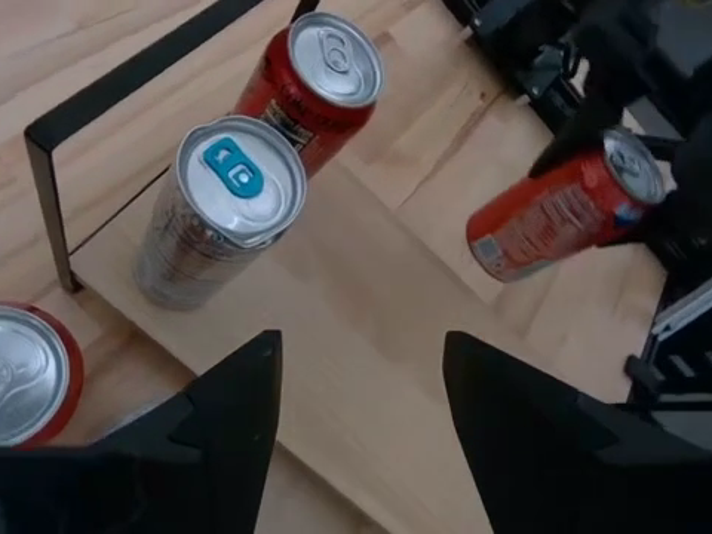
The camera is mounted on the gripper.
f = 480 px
In the comparison between the blue-tabbed silver can located at (x=223, y=200) and the red can located at (x=319, y=80), the closer to the camera is the blue-tabbed silver can.
Behind the spot at (x=175, y=456), at a greater camera distance, sits the spot at (x=528, y=40), by 52 centimetres.
The vector from the spot at (x=562, y=186) to the spot at (x=559, y=316) has a length of 26 centimetres.
The distance from the blue-tabbed silver can located at (x=223, y=200) to the red can located at (x=319, y=80) is 9 centimetres.
Going straight from the spot at (x=554, y=209) to the spot at (x=199, y=199) covers 24 centimetres.
